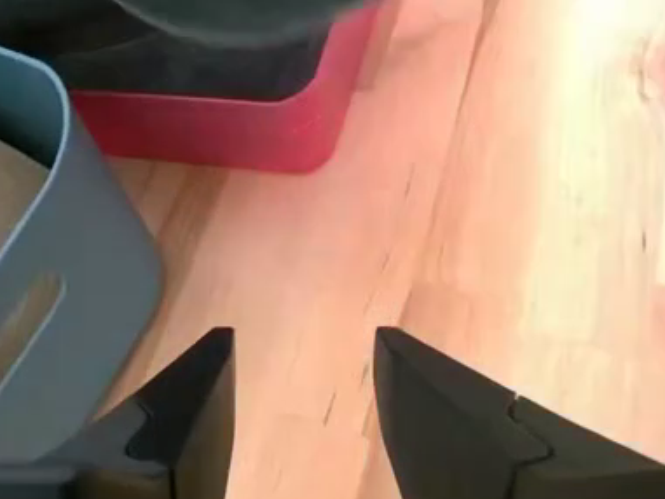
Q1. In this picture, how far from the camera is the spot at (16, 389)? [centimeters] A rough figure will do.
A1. 19

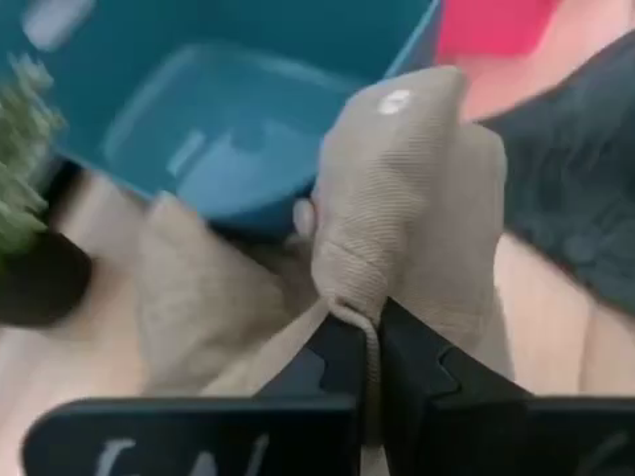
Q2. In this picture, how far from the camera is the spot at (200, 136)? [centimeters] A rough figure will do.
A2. 35

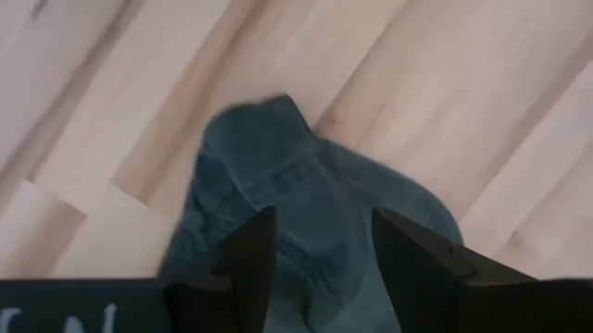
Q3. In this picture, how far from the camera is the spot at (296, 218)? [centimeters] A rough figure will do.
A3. 21

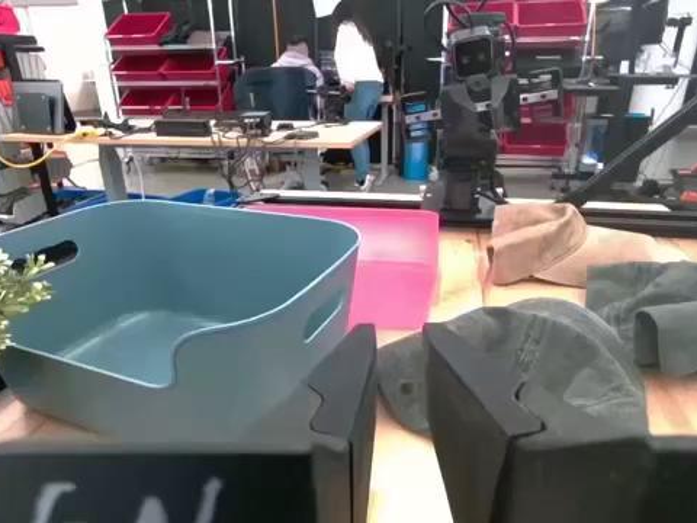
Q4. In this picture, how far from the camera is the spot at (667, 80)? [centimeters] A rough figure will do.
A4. 322

